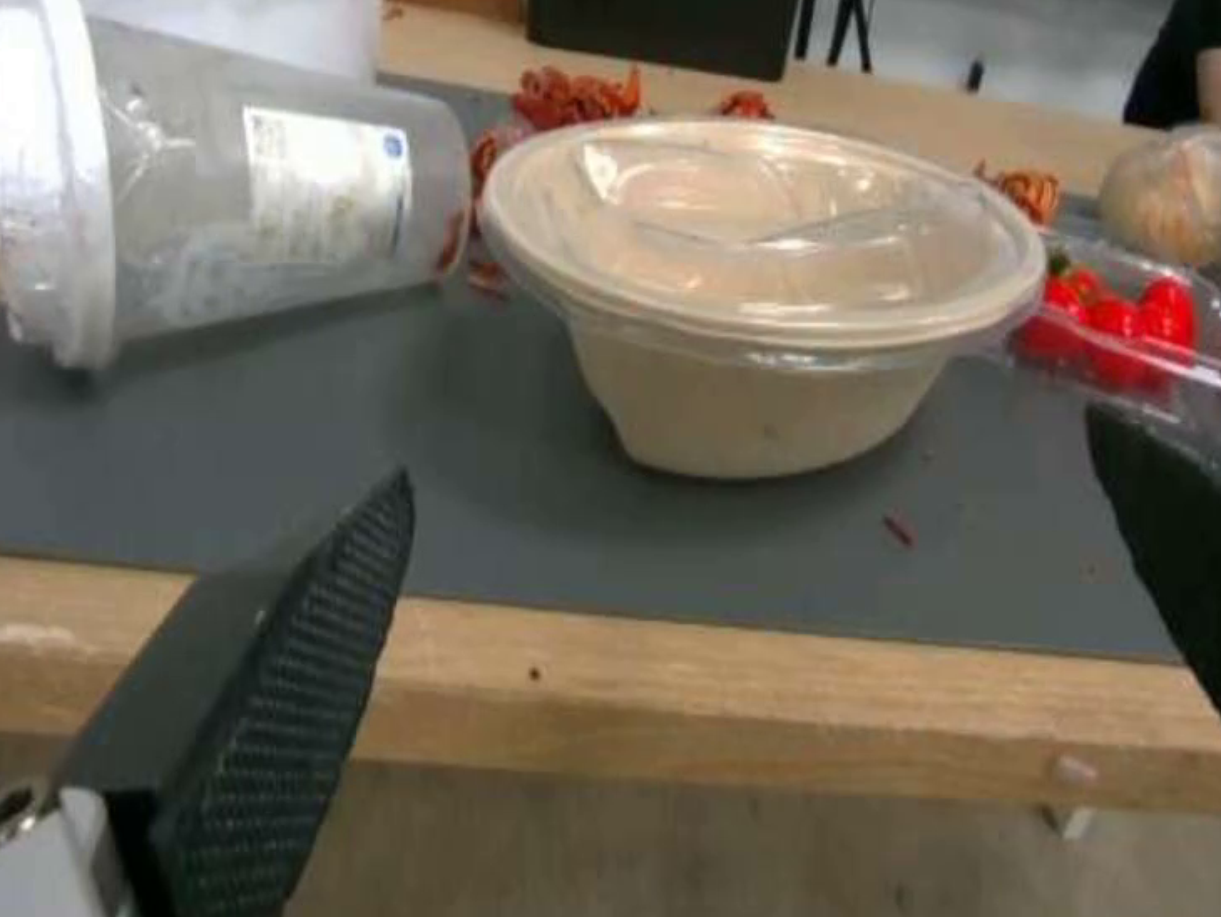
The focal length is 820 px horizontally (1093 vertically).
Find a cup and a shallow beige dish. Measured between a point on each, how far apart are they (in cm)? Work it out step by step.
Cup: at (178, 184), depth ≈ 25.2 cm
Shallow beige dish: at (763, 288), depth ≈ 23.6 cm
Difference in the image plane ≈ 18.3 cm
Depth difference = 25.2 - 23.6 = 1.6 cm
Distance = sqrt(difference in the image plane^2 + depth difference^2) = sqrt(18.3^2 + 1.6^2) = 18.4 cm
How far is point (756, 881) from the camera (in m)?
1.067
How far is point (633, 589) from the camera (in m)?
0.246
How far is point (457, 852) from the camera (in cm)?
102.7
